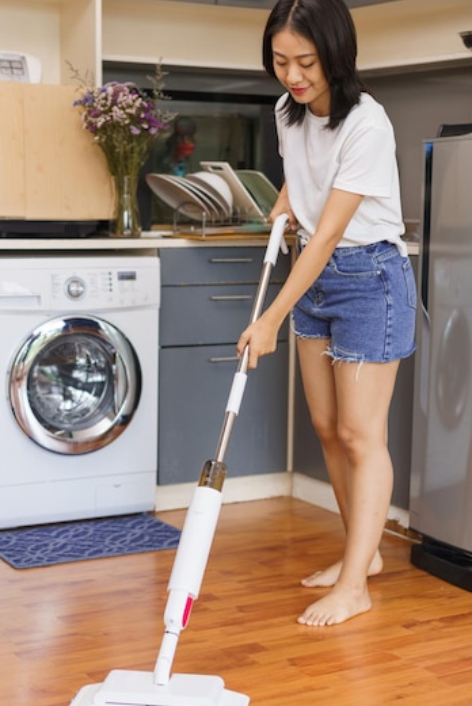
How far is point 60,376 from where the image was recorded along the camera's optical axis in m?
3.62

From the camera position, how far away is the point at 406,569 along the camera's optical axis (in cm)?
333

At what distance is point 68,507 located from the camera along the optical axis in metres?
3.65

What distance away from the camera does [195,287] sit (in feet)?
12.5

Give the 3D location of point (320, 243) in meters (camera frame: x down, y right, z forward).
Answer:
(-0.24, 0.18, 2.66)

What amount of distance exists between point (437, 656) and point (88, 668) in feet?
2.48

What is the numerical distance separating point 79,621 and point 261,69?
7.30 feet

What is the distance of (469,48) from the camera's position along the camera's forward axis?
3.61 meters

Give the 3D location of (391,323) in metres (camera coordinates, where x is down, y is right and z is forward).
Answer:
(-0.07, 0.36, 2.85)

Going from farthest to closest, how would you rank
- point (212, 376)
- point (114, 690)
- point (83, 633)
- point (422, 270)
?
point (212, 376) > point (422, 270) > point (83, 633) > point (114, 690)

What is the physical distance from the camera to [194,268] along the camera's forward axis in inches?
149

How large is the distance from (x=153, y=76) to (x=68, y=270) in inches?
36.1

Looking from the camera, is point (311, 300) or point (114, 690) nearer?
point (114, 690)

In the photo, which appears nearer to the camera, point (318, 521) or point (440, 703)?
point (440, 703)

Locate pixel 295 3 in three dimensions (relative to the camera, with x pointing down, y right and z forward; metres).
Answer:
(-0.74, 0.12, 2.59)

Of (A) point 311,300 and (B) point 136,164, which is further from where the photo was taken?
(B) point 136,164

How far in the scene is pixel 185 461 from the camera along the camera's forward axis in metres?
3.86

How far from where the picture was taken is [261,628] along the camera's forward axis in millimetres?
2837

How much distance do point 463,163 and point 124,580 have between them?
4.50 ft

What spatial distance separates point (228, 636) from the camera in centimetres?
277

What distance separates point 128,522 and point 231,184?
1130mm

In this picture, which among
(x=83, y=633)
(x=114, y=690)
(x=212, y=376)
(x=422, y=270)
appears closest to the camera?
(x=114, y=690)

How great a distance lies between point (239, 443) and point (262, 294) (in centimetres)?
148
